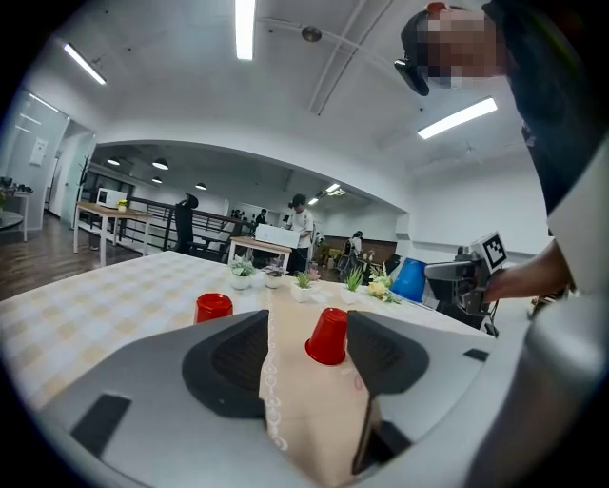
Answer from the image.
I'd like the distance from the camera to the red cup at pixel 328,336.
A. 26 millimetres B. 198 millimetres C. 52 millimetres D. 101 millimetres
B
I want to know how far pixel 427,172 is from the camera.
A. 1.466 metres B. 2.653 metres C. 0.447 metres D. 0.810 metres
B
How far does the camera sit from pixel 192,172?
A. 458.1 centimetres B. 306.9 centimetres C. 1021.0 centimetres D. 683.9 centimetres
A
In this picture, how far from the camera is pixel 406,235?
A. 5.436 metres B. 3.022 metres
B
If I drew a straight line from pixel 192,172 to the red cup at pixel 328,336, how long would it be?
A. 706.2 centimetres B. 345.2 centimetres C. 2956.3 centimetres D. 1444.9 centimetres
A
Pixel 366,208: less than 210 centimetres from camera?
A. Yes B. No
B
